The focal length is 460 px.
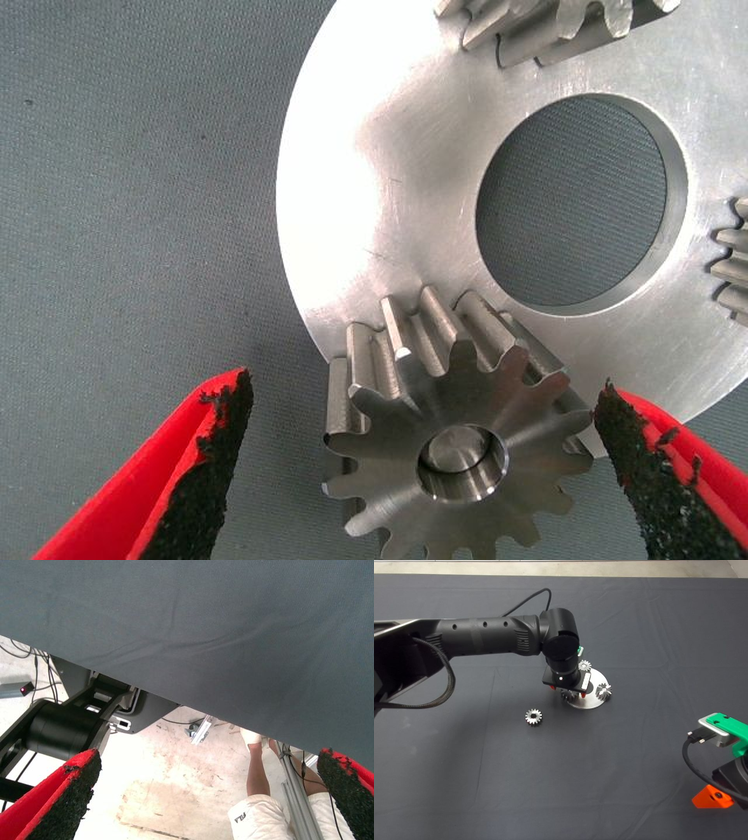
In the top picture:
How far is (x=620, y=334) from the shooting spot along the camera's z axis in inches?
4.58

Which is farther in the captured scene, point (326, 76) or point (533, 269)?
point (533, 269)

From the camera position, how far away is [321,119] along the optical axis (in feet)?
0.31

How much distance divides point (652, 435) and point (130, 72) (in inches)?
4.89

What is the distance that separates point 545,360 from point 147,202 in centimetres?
9.1

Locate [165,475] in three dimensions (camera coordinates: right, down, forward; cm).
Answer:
(-3.3, 2.9, 6.8)

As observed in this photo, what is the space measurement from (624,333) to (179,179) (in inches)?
4.49

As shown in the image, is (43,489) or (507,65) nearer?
(507,65)

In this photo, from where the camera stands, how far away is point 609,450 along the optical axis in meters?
0.09

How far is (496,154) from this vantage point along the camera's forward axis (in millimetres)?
107

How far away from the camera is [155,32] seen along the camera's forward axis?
0.308 ft

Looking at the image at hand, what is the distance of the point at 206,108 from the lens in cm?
9.8

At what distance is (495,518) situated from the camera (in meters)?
0.09

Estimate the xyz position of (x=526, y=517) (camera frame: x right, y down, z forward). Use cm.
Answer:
(2.8, 4.5, 8.7)

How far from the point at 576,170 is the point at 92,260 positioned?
0.381 feet

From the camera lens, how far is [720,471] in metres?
0.07

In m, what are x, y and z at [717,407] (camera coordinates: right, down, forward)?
(0.099, 0.036, 0.133)

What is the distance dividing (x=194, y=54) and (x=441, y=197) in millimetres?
60

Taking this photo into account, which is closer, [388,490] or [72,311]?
[388,490]

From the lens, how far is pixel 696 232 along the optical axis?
0.362ft

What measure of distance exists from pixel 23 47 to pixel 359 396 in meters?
0.10
